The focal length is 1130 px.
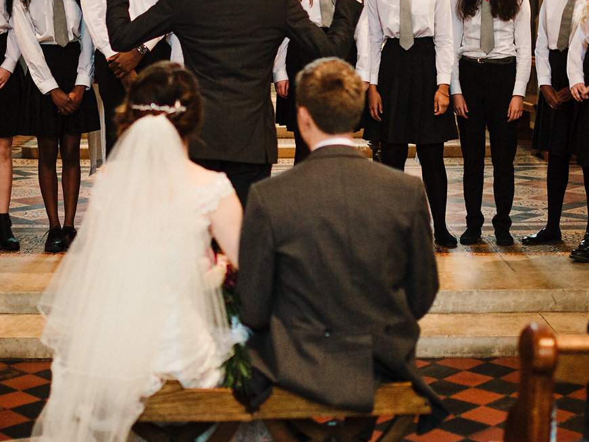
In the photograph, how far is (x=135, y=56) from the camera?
5227 millimetres

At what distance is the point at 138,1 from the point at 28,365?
185cm

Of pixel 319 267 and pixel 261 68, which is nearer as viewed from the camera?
pixel 319 267

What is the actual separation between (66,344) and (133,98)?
27.7 inches

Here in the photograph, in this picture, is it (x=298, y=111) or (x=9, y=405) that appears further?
(x=9, y=405)

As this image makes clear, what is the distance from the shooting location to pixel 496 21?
567 centimetres

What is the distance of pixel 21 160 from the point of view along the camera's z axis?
9.89 metres

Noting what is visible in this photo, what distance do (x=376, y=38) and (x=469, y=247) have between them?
1.17 meters

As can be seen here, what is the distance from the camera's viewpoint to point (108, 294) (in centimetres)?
300

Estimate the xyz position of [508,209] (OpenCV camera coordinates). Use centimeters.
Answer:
(111, -6, 589)

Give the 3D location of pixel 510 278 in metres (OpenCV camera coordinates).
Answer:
(1.00, 0.27, 5.31)

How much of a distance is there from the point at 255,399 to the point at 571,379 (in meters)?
0.91

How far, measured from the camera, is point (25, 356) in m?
4.78

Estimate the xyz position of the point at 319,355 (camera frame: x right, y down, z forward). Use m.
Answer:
(0.06, 0.34, 2.89)

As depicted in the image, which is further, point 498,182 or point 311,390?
point 498,182

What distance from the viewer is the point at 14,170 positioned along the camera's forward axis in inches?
362

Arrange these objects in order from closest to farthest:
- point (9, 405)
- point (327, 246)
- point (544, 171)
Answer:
point (327, 246)
point (9, 405)
point (544, 171)

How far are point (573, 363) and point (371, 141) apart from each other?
147 inches

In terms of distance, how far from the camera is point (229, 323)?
10.4 ft

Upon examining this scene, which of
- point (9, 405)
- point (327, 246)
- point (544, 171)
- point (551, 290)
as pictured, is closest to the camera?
point (327, 246)

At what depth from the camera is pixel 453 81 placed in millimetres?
5648

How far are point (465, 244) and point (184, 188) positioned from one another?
3.08 metres

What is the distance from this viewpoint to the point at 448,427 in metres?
3.97
